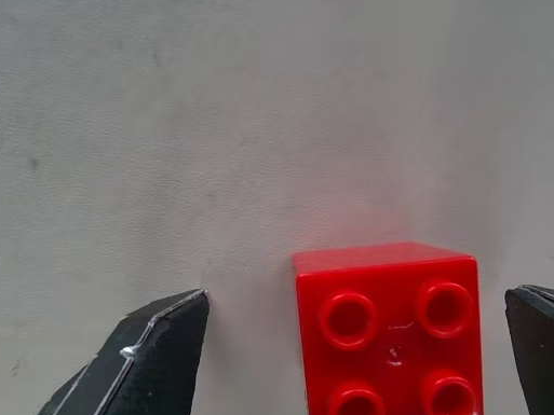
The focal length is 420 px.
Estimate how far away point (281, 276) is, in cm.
10.5
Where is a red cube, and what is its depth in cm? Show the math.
Pixel: (390, 341)
Edges: (302, 351), (479, 333)
Size in the image = sqrt((479 - 302)^2 + (351 - 333)^2) = 178 px
Physical size: about 3.6 cm
Distance = focal length * physical size / size in the image = 420 * 3.6 / 178 = 8.5 cm
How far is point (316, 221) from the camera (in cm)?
10.5
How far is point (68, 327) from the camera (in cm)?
10.1
